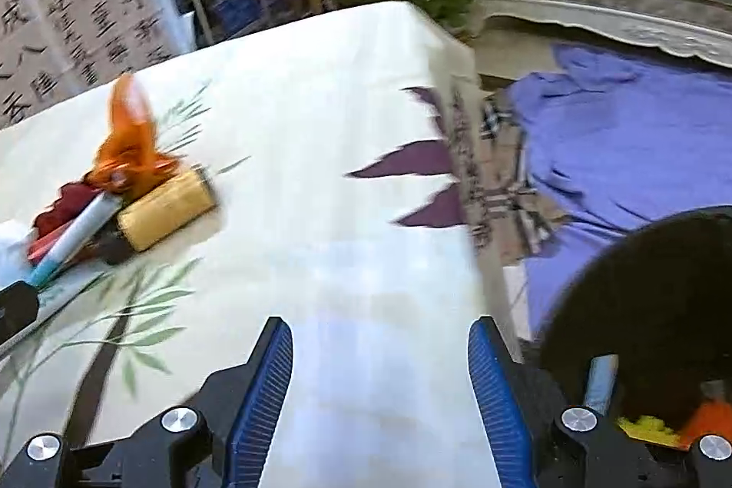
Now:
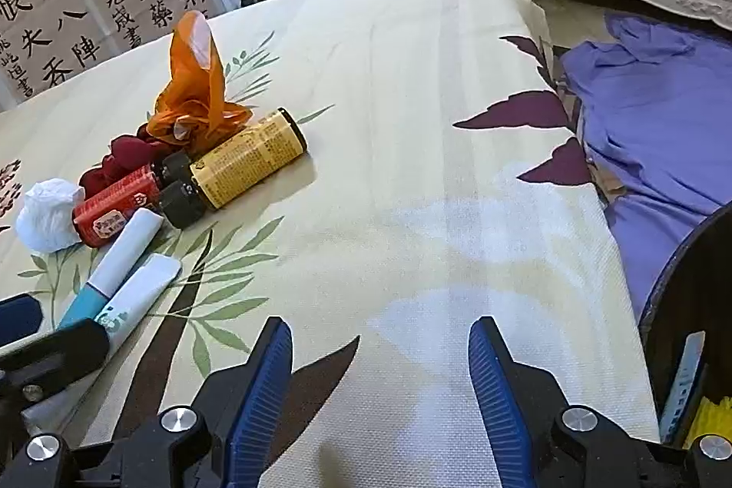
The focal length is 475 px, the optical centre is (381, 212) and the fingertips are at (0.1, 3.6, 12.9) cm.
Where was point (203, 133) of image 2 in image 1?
[140, 180]
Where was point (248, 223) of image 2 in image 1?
[171, 263]
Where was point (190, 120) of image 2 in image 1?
[128, 168]
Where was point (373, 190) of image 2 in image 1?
[275, 235]
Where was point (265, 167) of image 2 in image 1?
[183, 215]
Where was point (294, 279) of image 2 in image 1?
[207, 311]
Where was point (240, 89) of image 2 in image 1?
[174, 138]
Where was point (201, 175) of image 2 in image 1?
[129, 221]
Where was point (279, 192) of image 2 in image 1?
[197, 236]
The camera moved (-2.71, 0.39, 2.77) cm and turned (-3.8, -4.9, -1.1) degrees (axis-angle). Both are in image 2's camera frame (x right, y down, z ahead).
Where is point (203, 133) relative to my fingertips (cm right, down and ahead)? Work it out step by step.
Match in image 1: (140, 180)
Lens distortion: too large to triangulate
Depth ≈ 21.7 cm
Right of the camera ≈ -8.6 cm
Down from the camera ≈ -3.8 cm
Offset = (right, down, depth) - fingertips = (-8.6, -3.8, 21.7) - (0.1, 3.6, 12.9) = (-8.7, -7.4, 8.8) cm
If I closed now, would that point be between the fingertips? no
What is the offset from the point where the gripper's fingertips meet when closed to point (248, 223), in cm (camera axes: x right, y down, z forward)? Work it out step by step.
Match in image 1: (171, 263)
Lens distortion: too large to triangulate
Depth ≈ 19.6 cm
Right of the camera ≈ -5.7 cm
Down from the camera ≈ 0.5 cm
Offset = (right, down, depth) - fingertips = (-5.7, 0.5, 19.6) - (0.1, 3.6, 12.9) = (-5.8, -3.1, 6.7) cm
If I closed now, would that point be between the fingertips? no
